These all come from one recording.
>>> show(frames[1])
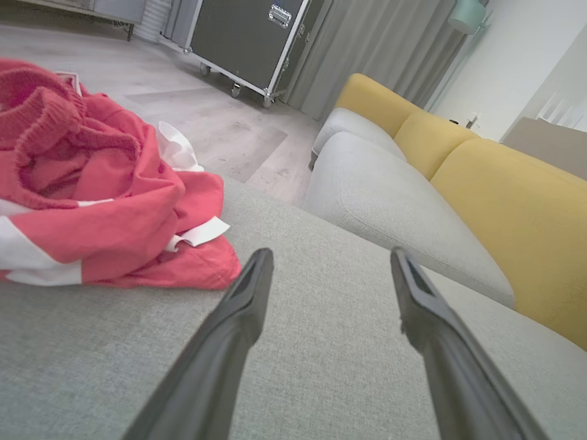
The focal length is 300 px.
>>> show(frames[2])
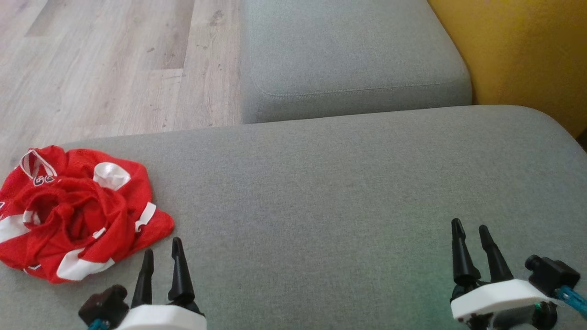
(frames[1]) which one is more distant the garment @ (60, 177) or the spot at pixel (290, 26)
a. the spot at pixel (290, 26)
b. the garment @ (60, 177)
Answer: a
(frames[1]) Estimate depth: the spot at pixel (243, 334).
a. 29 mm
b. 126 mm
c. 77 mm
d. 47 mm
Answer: c
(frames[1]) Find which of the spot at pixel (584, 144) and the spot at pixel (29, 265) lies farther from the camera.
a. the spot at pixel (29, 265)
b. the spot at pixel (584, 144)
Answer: b
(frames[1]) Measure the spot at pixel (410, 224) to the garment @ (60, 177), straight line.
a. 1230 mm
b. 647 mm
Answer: b
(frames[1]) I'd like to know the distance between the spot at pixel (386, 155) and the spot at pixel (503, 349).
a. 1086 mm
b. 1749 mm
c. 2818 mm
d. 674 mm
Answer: a
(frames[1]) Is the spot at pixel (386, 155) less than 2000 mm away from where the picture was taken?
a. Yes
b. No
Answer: a
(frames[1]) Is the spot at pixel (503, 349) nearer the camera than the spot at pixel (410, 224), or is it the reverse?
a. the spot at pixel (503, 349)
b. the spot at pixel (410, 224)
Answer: a
